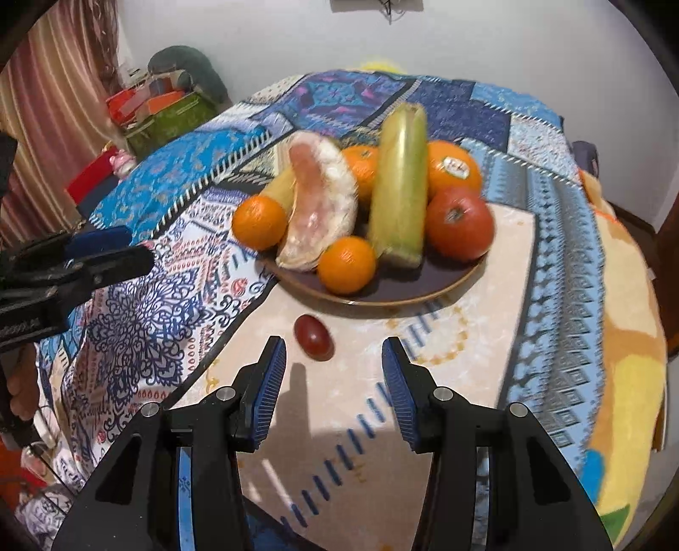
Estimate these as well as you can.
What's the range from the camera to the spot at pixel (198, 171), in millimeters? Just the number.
296

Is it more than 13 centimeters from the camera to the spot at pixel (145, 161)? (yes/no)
yes

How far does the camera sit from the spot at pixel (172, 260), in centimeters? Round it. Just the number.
22

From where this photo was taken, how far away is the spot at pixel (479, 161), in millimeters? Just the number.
262

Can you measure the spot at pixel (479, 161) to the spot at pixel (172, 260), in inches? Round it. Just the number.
14

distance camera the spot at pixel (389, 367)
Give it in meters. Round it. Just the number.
0.11

